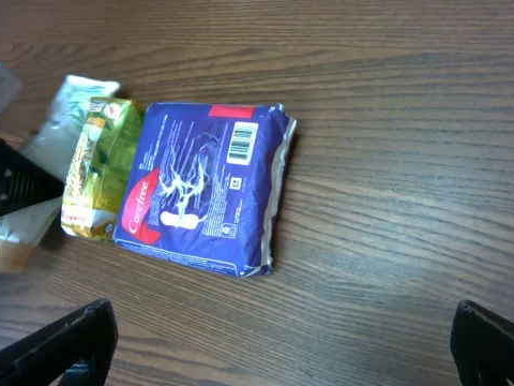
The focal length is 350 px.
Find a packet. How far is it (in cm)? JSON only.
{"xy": [205, 182], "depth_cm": 25.7}
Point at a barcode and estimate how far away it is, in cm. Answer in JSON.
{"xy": [245, 129], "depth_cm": 25.9}
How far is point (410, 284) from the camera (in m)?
0.253
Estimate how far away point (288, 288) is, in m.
0.280
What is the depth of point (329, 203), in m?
0.285
